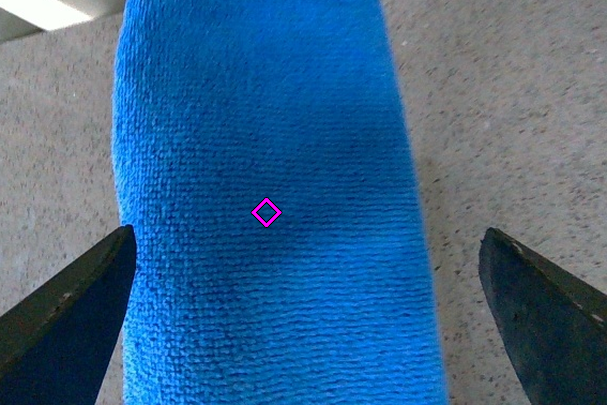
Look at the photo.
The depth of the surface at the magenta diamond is 5 inches.
